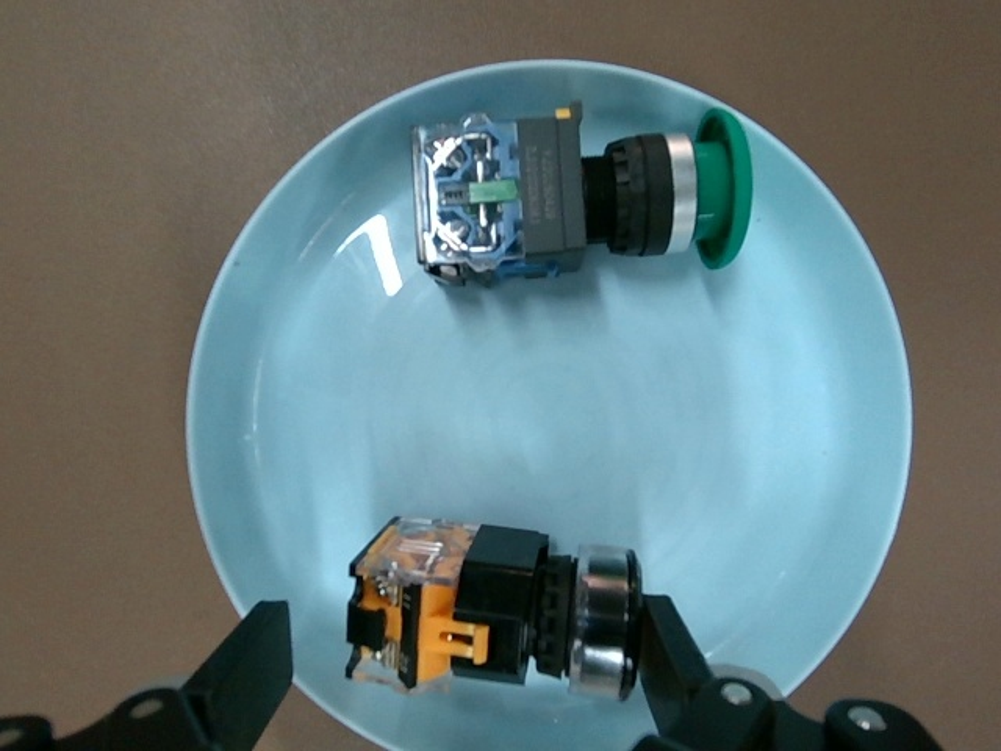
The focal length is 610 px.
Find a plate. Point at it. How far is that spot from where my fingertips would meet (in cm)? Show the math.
Where the fingertips would meet: at (467, 611), depth ≈ 16.4 cm
Plate: at (707, 421), depth ≈ 16.8 cm
Forward = object depth − fingertip depth = 16.8 − 16.4 = 0.4 cm
Right of the fingertips ≈ 6.7 cm
Down from the fingertips ≈ -5.1 cm
Total distance = √(forward² + right² + down²) = √(0.4² + 6.7² + (-5.1)²) = 8.4 cm
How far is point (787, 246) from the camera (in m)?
0.161
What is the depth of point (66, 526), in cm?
16.9
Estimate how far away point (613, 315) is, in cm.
16.7
